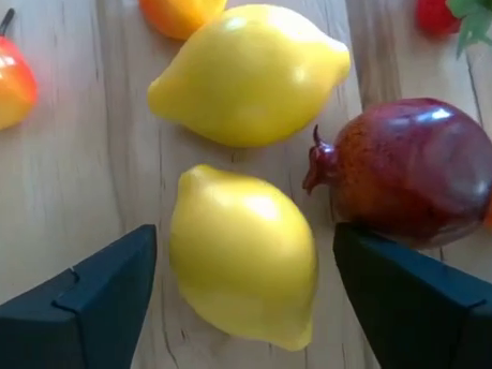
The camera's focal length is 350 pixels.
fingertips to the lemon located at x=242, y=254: 0.8 in.
